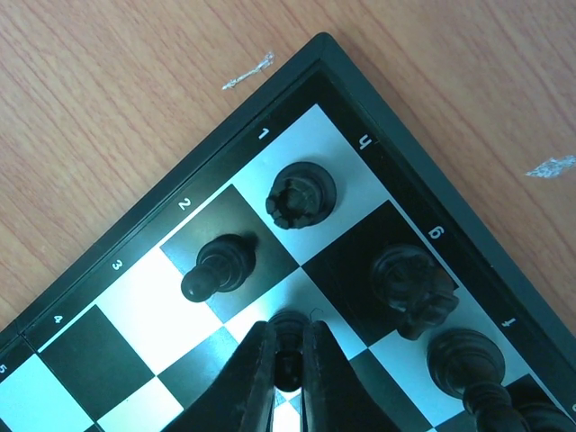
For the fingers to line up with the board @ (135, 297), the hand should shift 0.05 m to the left.
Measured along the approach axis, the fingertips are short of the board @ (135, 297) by 0.02 m.
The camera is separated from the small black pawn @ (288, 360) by 0.08 m.
